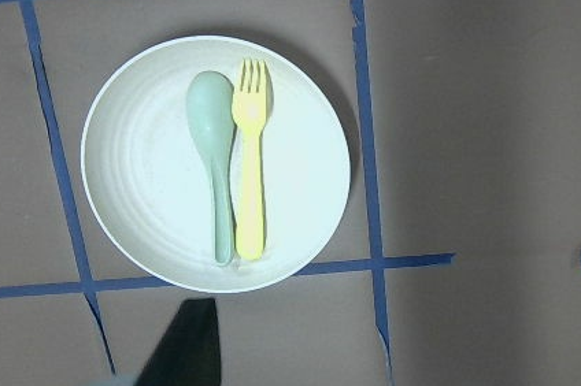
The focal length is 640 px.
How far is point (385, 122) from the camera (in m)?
0.491
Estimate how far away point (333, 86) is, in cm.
48.4
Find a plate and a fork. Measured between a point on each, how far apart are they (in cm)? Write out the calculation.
Plate: pixel (147, 184), depth ~ 50.5 cm
Fork: pixel (250, 91), depth ~ 46.9 cm
Gap in the image plane ~ 11.2 cm
Depth gap = 50.5 - 46.9 = 3.6 cm
Straight-line distance = sqrt(gap in the image plane**2 + depth gap**2) = sqrt(11.2**2 + 3.6**2) = 11.8 cm
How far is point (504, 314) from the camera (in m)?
0.536
